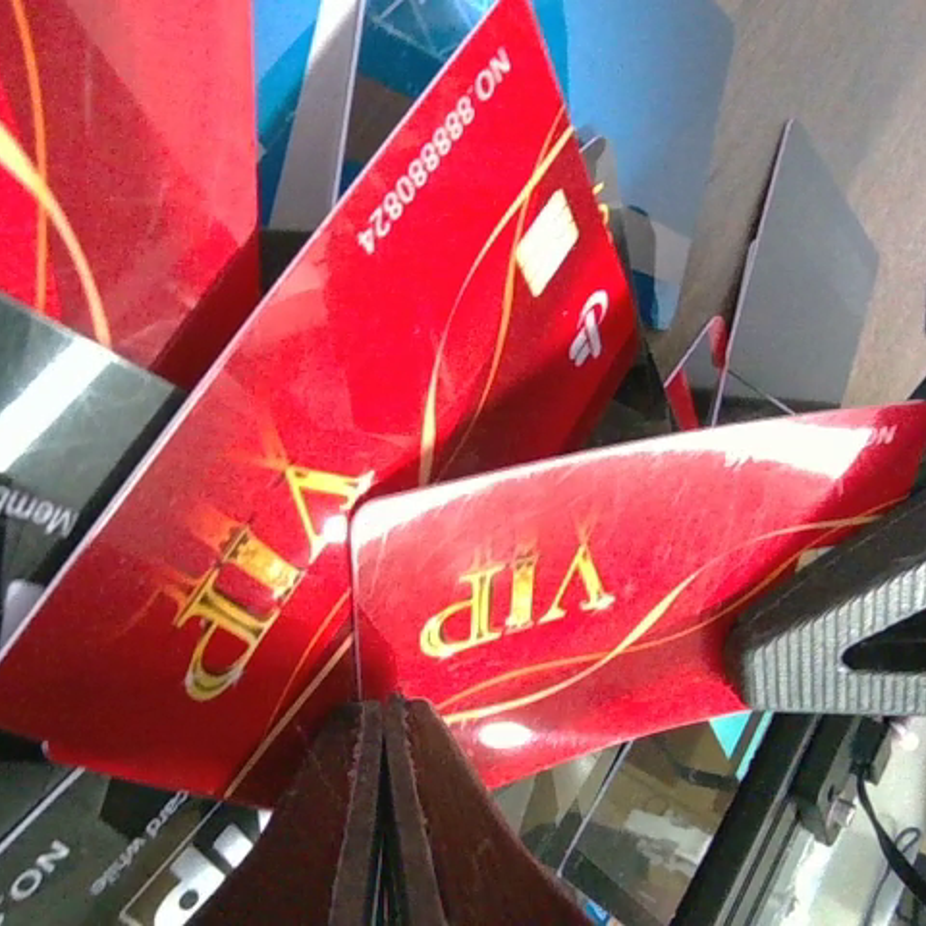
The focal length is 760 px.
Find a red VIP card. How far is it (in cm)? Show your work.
Position in the image: (444, 332)
Edge pixels: (109, 770), (581, 165)
Size in the image = sqrt((581 - 109)**2 + (770 - 165)**2) = 767 px
Real size ~ 8.6 cm
Depth = focal length * real size / size in the image = 760 * 8.6 / 767 = 8.5 cm
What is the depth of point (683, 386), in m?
0.15
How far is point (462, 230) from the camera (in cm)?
8.2
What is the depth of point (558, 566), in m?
0.10
